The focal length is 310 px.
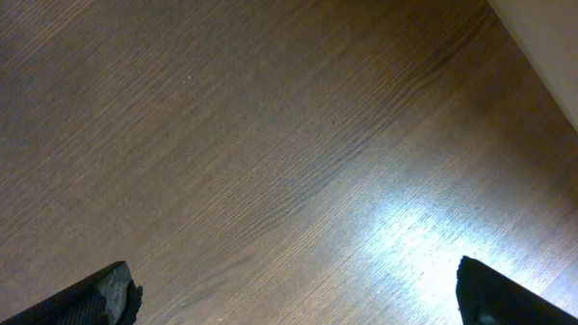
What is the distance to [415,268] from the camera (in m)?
0.353

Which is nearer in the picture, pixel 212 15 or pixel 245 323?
pixel 212 15

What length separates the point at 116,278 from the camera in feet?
0.276

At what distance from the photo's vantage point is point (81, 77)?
0.930 ft

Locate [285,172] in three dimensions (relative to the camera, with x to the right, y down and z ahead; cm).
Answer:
(-0.4, 1.0, 32.0)

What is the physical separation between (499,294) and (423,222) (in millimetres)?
296

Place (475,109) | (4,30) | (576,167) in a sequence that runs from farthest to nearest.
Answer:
(576,167), (475,109), (4,30)

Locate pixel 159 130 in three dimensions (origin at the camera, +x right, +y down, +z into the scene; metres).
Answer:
(-0.125, -0.031, 0.298)

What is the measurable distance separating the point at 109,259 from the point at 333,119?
26.3 centimetres

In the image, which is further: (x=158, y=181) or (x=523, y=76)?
(x=523, y=76)

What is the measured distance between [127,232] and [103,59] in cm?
16.6

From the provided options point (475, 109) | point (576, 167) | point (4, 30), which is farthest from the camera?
point (576, 167)

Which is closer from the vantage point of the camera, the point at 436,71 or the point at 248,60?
the point at 248,60

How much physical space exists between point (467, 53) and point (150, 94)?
13.23 inches

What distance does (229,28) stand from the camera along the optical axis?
11.90 inches

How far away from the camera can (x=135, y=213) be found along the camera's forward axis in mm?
299

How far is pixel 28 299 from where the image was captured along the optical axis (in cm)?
28.8

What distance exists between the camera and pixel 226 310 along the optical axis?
32.1cm

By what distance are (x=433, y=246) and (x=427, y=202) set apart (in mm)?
52

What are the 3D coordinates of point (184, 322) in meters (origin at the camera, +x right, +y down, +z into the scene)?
(-0.107, 0.164, 0.314)

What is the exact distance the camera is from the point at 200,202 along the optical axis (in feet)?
1.013

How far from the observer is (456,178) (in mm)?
353

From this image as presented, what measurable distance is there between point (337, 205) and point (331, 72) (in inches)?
5.44
